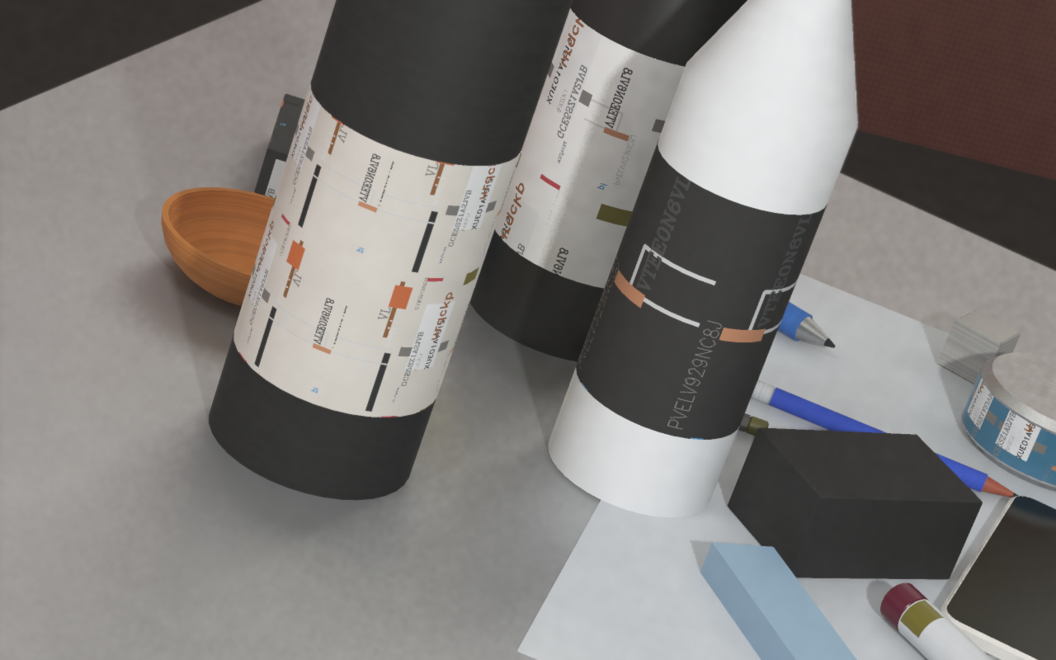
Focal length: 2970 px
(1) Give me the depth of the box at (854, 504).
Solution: 1.26 m.
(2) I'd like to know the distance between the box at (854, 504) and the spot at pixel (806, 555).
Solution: 0.03 m.
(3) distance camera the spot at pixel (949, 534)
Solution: 1.30 m.
